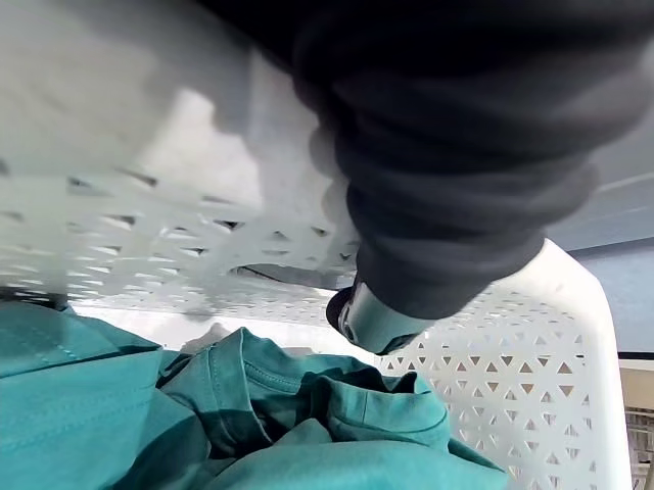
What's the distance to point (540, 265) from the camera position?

The camera is 11.4 cm from point (540, 265).

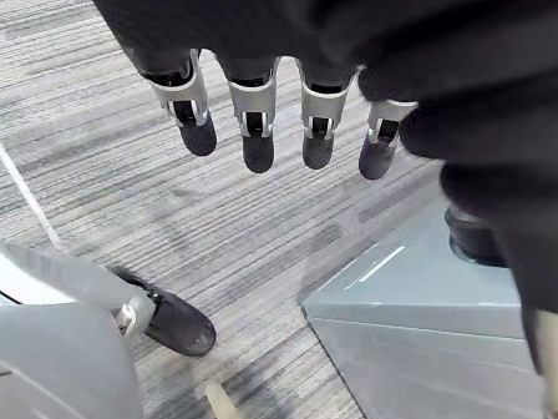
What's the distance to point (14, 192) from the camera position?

The camera is 55.4 cm from point (14, 192).

